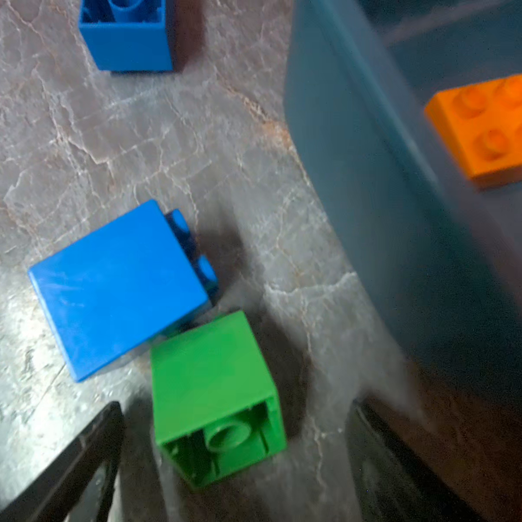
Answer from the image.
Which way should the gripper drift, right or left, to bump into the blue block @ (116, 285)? left
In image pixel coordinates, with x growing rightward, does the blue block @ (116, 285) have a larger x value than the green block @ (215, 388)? no
